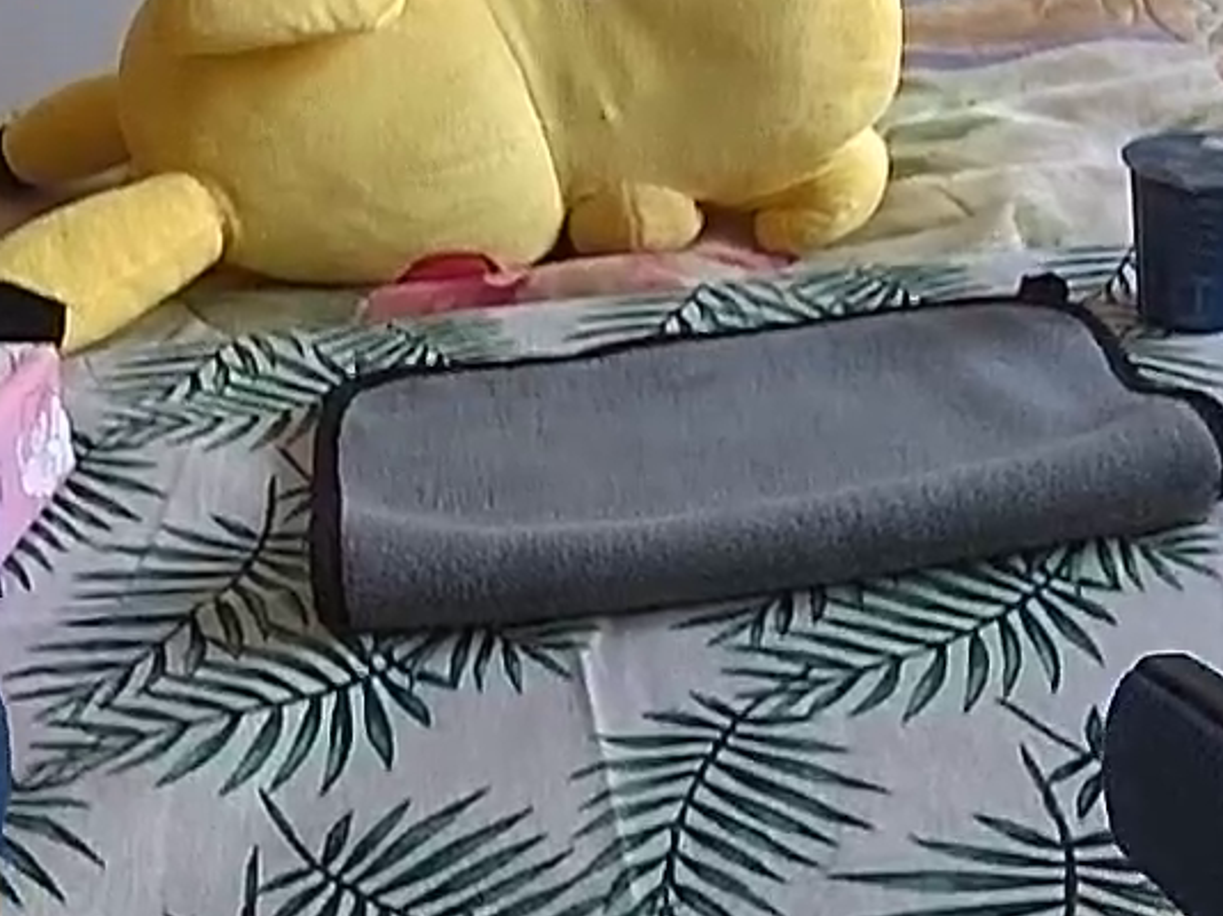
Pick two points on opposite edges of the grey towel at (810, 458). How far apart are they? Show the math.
Actual size ≈ 28.9 cm
Endpoints: (307, 524), (1222, 405)
Size in the image = sqrt((1222 - 307)^2 + (524 - 405)^2) = 923 px
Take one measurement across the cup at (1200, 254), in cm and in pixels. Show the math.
Actual size ≈ 8.0 cm
Endpoints: (1196, 334), (1207, 133)
Size in the image = sqrt((1207 - 1196)^2 + (334 - 133)^2) = 201 px
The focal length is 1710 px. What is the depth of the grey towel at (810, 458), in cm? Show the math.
Distance from the camera = focal length * actual size / size in the image = 1710 * 28.9 / 923 = 53.5 cm
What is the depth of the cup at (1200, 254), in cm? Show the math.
Distance from the camera = focal length * actual size / size in the image = 1710 * 8.0 / 201 = 68.1 cm
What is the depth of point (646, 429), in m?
0.587
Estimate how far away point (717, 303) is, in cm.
70.0
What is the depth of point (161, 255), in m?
0.740
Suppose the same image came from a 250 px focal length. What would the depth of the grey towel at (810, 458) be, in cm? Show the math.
Distance from the camera = focal length * actual size / size in the image = 250 * 28.9 / 923 = 7.8 cm
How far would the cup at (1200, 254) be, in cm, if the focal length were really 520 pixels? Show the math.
Distance from the camera = focal length * actual size / size in the image = 520 * 8.0 / 201 = 20.7 cm
